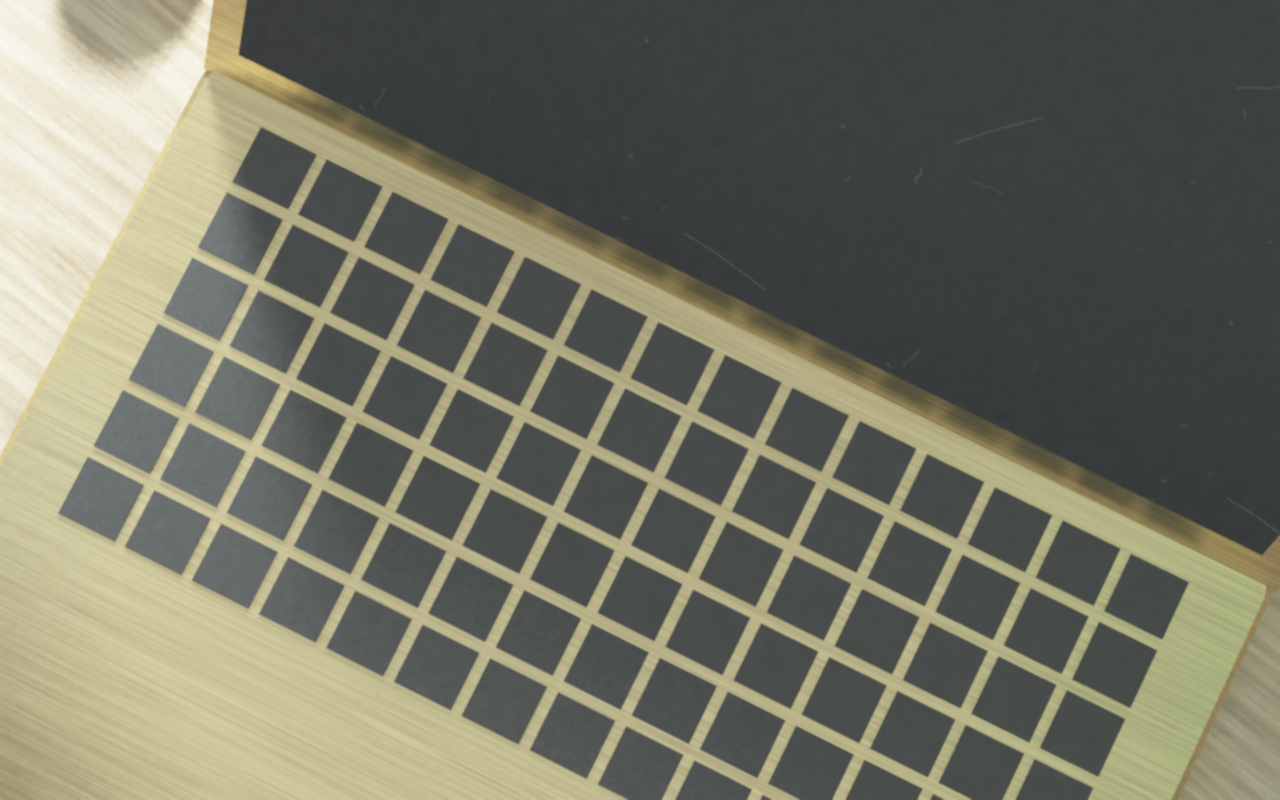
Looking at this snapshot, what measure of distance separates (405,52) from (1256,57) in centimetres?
20.4

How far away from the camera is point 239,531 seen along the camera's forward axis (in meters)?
0.56

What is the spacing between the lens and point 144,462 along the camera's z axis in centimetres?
55.6

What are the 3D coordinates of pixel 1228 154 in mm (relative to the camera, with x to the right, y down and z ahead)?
(125, -52, 468)

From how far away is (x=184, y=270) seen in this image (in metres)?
0.56

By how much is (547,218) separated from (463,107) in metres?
0.04

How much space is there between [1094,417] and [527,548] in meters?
0.14

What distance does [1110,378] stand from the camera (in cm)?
52.5

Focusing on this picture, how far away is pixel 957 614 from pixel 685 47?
0.16 meters

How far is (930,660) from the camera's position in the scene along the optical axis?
55.1 centimetres

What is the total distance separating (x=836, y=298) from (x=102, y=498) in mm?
191

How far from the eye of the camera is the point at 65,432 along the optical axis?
0.56 m

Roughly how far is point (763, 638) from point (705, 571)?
2.2 centimetres

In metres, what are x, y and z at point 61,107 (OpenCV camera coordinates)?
(-0.152, -0.077, 0.580)

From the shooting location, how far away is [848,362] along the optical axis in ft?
1.82

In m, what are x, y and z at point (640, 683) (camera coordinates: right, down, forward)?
(0.000, 0.071, 0.552)

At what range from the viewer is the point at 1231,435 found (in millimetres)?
523

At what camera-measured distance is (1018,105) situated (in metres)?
0.48
